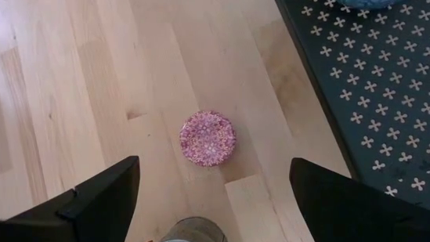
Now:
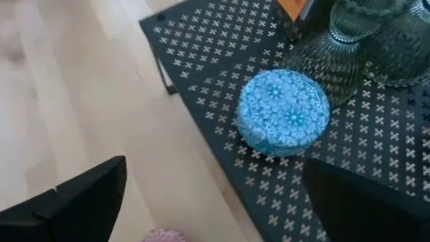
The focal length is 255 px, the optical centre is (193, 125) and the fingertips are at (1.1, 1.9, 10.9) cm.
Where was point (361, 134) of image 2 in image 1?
out of view
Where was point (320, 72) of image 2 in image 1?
out of view
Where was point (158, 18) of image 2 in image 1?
out of view
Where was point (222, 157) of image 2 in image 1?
[295, 26]
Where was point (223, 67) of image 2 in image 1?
out of view
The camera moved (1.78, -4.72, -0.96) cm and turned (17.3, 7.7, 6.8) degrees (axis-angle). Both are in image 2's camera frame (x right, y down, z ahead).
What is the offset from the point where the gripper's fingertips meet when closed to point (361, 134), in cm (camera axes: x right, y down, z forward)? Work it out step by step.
Match in image 1: out of view, so can't triangulate
Depth ~ 20.5 cm
Right of the camera = (x - centre x) * depth / focal length = (361 - 193) * 20.5 / 255 = 13.5 cm
Down from the camera = (y - centre y) * depth / focal length = (134 - 125) * 20.5 / 255 = 0.7 cm
From the fingertips = (right, down, depth) - fingertips = (13.5, 0.7, 20.5) - (1.1, 1.9, 10.9) = (12.4, -1.2, 9.6) cm
Between the fingers? no
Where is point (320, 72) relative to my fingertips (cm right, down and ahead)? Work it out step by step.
Match in image 1: out of view, so can't triangulate
Depth ~ 19.0 cm
Right of the camera = (x - centre x) * depth / focal length = (320 - 193) * 19.0 / 255 = 9.5 cm
Down from the camera = (y - centre y) * depth / focal length = (72 - 125) * 19.0 / 255 = -3.9 cm
From the fingertips = (right, down, depth) - fingertips = (9.5, -3.9, 19.0) - (1.1, 1.9, 10.9) = (8.4, -5.8, 8.1) cm
Between the fingers? no
